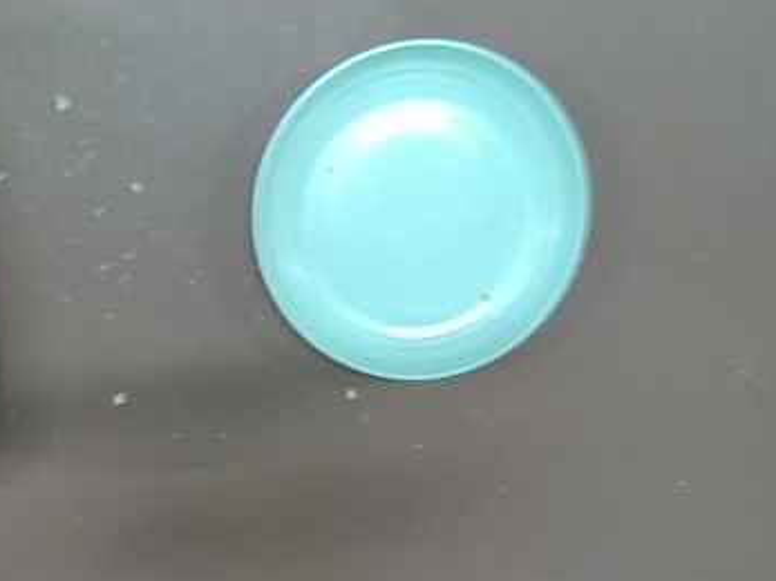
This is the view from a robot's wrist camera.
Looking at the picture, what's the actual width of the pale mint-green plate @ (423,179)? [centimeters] 20.0 centimeters
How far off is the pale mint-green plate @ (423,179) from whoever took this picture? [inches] 20.7 inches
